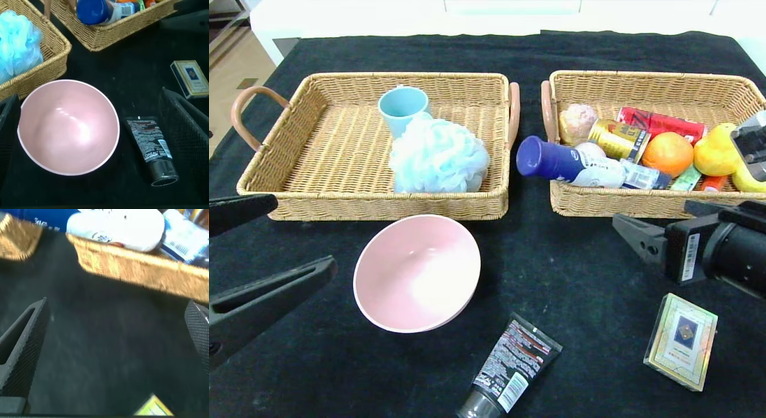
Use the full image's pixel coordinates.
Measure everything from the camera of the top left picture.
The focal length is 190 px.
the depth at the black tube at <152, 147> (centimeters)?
32.9 cm or so.
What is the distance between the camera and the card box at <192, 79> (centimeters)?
Depth: 46.3 cm.
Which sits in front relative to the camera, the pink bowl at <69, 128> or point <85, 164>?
Point <85, 164>.
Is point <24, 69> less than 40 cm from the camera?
yes
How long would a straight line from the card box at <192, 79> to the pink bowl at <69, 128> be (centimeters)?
It's about 30.9 cm.
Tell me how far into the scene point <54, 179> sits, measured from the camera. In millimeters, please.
Roughly 287 mm from the viewpoint.
